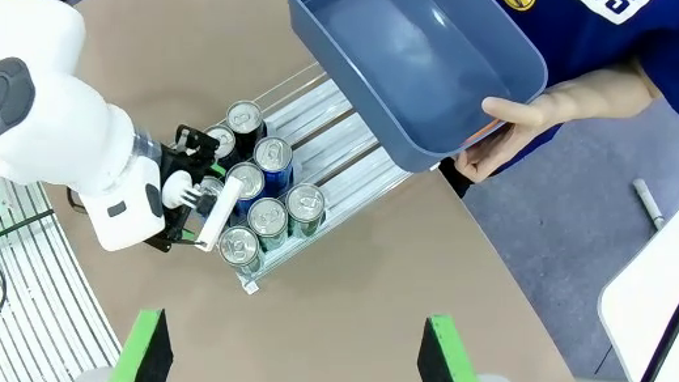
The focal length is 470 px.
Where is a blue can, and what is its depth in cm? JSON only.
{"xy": [275, 155], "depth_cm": 62.9}
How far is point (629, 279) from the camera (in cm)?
72.0
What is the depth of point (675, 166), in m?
1.70
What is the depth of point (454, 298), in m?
0.71
